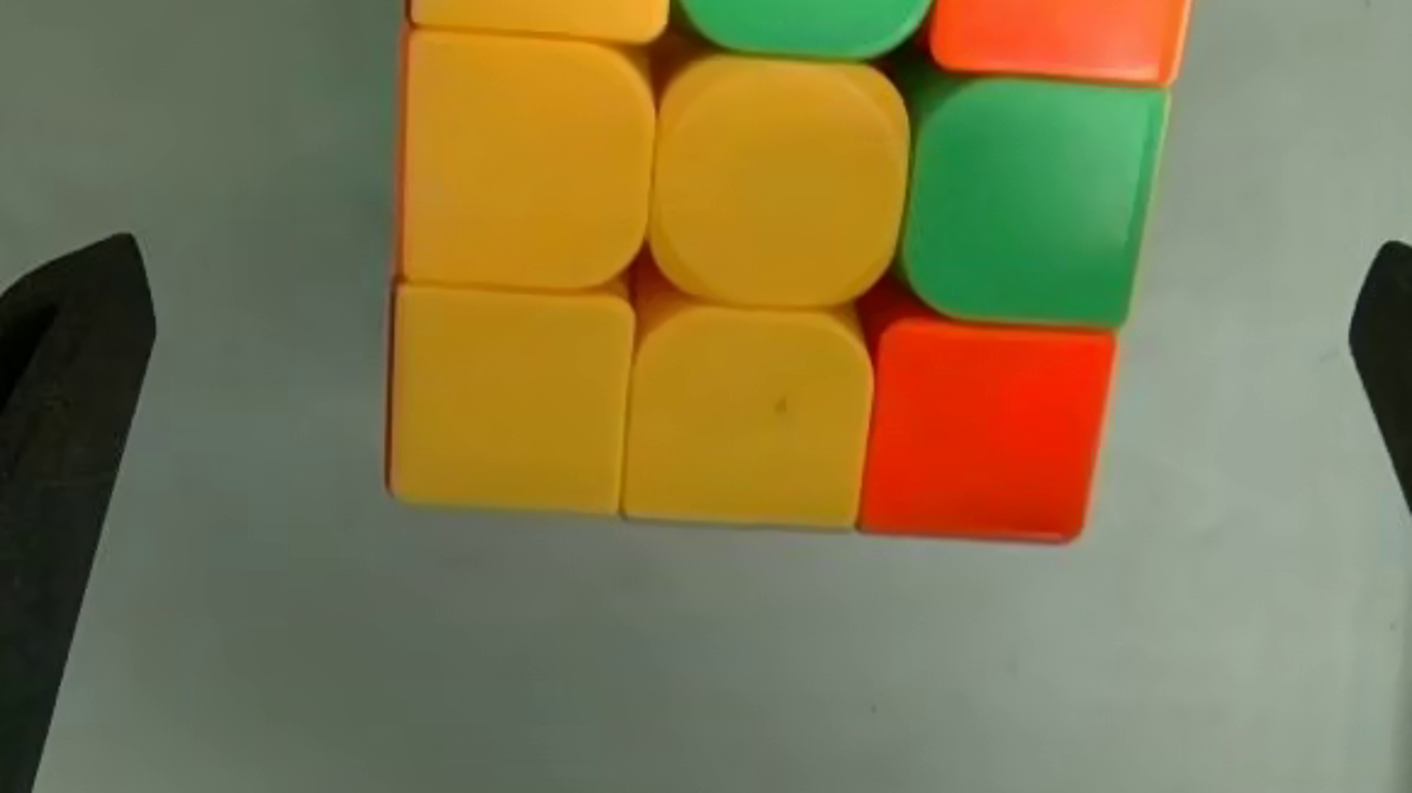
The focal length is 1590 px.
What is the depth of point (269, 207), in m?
0.170
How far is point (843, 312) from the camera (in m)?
0.119
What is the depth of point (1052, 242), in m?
0.116
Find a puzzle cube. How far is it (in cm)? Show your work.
Position in the image: (799, 6)
Edge pixels: (401, 125), (1157, 176)
Size in pixels = √((1157 - 401)² + (176 - 125)²) = 758 px
Actual size ≈ 5.5 cm
Distance from the camera = focal length · actual size / size in pixels = 1590 · 5.5 / 758 = 11.5 cm
